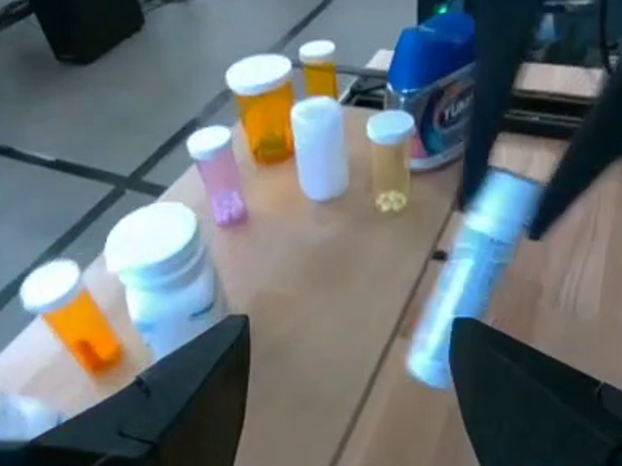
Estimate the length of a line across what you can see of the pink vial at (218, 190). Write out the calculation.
Real size ≈ 6.5 cm
Opposite edges: (206, 127), (226, 227)
Size in pixels = √((226 − 206)² + (227 − 127)²) = 102 px
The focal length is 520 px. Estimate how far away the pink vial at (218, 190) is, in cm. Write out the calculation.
Distance = focal length × real size / size in pixels = 520 × 6.5 / 102 = 33.1 cm
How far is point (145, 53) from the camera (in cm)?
293.3
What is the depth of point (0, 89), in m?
2.815
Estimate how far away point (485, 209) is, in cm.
14.9
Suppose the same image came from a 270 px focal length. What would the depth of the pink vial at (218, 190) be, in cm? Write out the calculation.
Distance = focal length × real size / size in pixels = 270 × 6.5 / 102 = 17.2 cm
